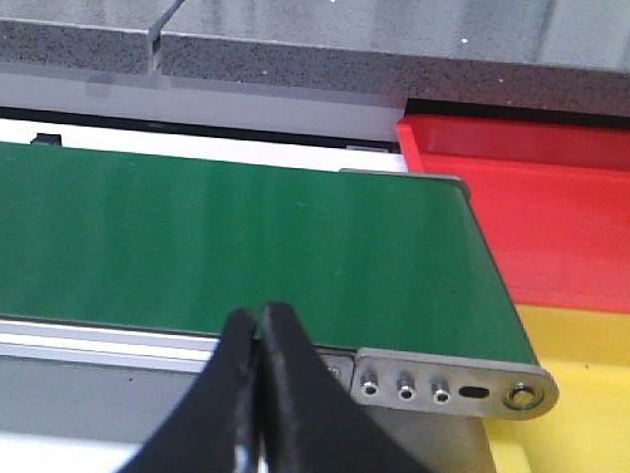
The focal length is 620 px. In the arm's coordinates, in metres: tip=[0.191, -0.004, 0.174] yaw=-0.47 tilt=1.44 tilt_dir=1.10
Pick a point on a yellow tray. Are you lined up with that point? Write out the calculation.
Yellow tray: at (591, 451)
Going straight down, the gripper lands: below the picture
Gap right in the picture ≈ 0.161 m
Gap up in the picture ≈ 0.116 m
Picture right, in the arm's axes = (cos(yaw), sin(yaw)) = (cos(-0.47), sin(-0.47)) = (0.892, -0.453)
Picture up, in the arm's axes = (-sin(yaw), cos(yaw)) = (0.453, 0.892)
Move = gap right × picture right + gap up × picture up = 0.161 × (0.892, -0.453) + 0.116 × (0.453, 0.892) = (0.196, 0.031) m
New position = tip + move = (0.191, -0.004) + (0.196, 0.031) = (0.387, 0.027) m
Distance to move = √(0.196² + 0.031²) = 0.198 m
Lined up (within 0.02 m)? 0.198 ≥ 0.02, so no
